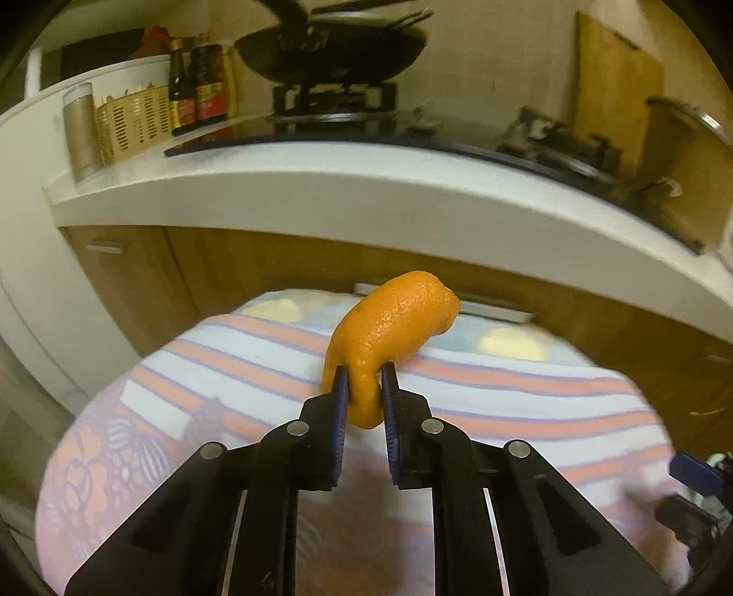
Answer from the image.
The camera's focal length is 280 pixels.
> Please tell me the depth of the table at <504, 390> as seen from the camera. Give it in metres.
roughly 0.17 m
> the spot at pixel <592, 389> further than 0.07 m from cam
yes
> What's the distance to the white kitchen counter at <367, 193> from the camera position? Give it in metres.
roughly 0.17 m
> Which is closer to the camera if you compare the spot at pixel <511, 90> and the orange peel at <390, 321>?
the orange peel at <390, 321>
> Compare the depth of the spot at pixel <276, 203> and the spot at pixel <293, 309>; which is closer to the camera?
the spot at pixel <276, 203>
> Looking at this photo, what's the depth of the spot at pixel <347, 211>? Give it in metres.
roughly 0.18 m
